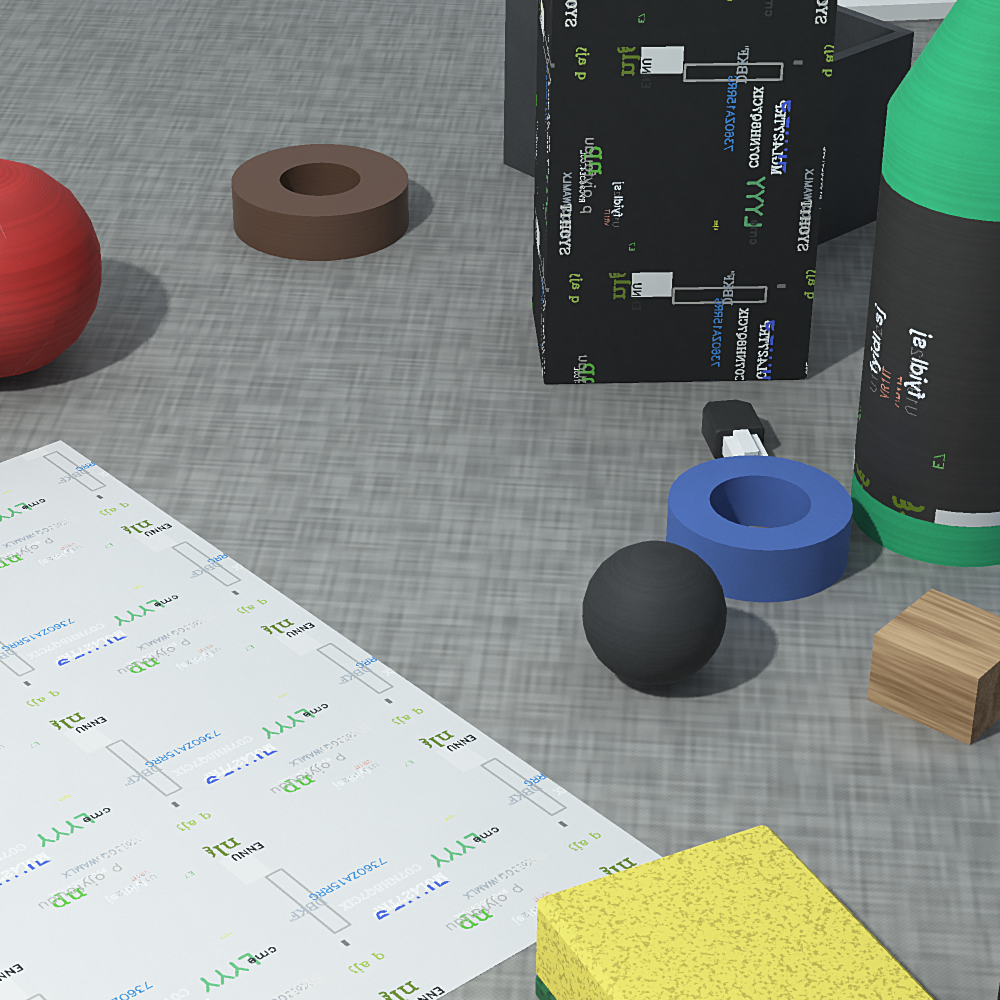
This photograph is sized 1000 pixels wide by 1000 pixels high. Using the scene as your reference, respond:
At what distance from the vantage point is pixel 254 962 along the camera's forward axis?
65.3 centimetres

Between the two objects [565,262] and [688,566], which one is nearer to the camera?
[688,566]

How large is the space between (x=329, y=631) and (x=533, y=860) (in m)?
0.124

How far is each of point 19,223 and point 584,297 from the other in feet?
0.641

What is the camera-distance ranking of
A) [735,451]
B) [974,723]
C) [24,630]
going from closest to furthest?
[974,723], [24,630], [735,451]

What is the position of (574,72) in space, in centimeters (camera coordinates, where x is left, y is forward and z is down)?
(-2.5, 85.6, -14.2)

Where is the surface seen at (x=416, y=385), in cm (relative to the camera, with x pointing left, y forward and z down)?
(3.0, 91.5, -4.1)

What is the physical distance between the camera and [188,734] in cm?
73.5

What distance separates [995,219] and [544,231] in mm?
194

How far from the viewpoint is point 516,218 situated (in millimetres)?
1036

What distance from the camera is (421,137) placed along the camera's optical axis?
1105 millimetres

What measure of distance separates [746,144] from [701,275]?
51mm

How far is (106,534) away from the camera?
0.827 meters

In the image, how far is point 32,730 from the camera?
28.98 inches

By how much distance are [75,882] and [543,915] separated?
0.437 ft

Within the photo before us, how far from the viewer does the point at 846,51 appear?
98.7 cm

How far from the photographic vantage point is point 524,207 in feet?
3.429

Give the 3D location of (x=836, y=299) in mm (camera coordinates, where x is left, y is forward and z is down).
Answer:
(-127, 977, -76)

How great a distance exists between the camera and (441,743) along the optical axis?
2.405 feet

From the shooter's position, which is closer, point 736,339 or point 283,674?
point 283,674

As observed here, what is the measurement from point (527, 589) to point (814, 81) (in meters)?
0.203

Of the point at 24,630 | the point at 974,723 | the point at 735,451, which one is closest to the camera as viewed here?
the point at 974,723

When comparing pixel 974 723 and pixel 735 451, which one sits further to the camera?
pixel 735 451
